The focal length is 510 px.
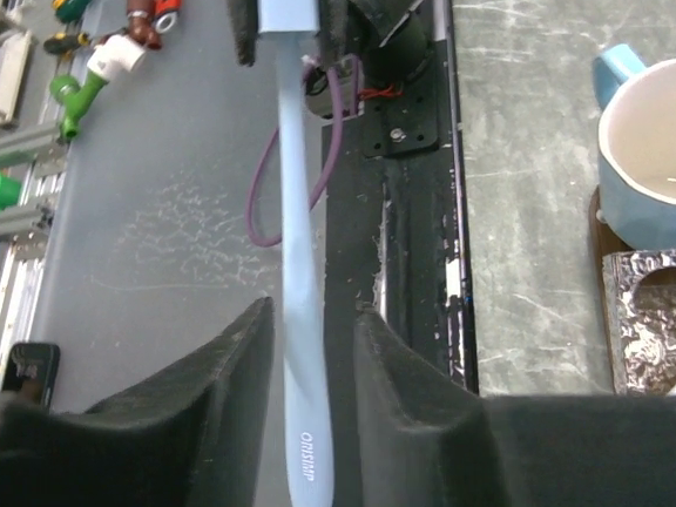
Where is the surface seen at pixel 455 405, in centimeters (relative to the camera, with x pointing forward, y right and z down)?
(7.4, 1.7, 2.2)

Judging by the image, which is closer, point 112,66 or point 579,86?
point 579,86

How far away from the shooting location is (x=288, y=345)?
0.493ft

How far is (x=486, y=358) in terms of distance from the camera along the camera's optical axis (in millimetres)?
382

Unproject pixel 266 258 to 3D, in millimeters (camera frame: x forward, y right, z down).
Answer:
(485, -68, 5)

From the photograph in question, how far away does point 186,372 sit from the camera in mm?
91

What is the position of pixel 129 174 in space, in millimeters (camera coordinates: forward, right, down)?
(606, -251, -95)

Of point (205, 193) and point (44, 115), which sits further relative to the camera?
point (44, 115)

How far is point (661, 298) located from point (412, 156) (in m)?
0.247

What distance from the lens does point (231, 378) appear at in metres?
0.088

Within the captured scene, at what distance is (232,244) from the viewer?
50.8cm

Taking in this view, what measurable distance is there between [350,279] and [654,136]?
0.245 metres

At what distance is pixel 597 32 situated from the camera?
1.394 feet

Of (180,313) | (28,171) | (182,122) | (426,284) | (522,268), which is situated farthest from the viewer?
(28,171)

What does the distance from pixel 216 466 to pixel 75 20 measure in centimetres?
87.4

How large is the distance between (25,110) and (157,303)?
2221 mm

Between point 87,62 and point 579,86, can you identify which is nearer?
point 579,86

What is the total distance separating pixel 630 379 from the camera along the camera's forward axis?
25.0cm

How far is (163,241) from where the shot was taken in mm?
549

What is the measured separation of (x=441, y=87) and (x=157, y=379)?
0.429m

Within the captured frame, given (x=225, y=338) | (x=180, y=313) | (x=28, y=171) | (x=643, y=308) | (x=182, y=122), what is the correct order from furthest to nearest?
(x=28, y=171) → (x=182, y=122) → (x=180, y=313) → (x=643, y=308) → (x=225, y=338)

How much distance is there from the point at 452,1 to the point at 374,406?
1.664 ft

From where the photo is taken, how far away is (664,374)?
246 millimetres
